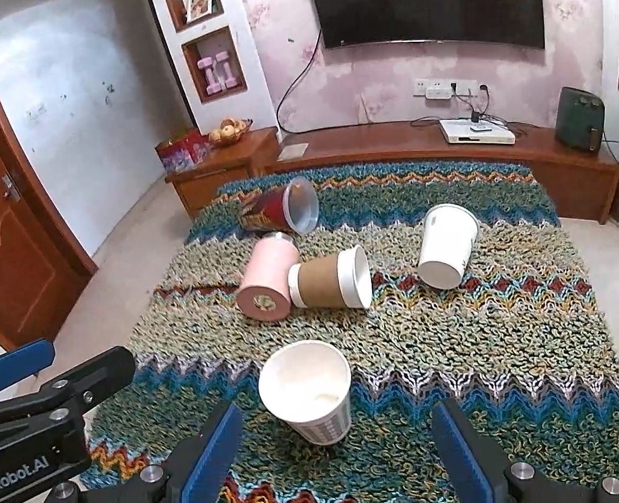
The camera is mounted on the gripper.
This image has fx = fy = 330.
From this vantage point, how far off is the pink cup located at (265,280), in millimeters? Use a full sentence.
Relative to the camera, the pink cup located at (265,280) sits at a depth of 375 millimeters.
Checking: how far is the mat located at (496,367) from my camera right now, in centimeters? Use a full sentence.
In camera coordinates, the mat located at (496,367) has a depth of 28.2 centimeters.
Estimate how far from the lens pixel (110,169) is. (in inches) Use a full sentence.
Along the camera's viewing axis, pixel (110,169) is 88.9 inches out.
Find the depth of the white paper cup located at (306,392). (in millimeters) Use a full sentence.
In camera coordinates, the white paper cup located at (306,392) has a depth of 240 millimeters.
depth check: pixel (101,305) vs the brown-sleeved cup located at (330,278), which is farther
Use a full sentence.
Of pixel (101,305) and the brown-sleeved cup located at (330,278), the camera is farther from pixel (101,305).
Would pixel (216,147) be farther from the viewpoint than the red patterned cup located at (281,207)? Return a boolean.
true
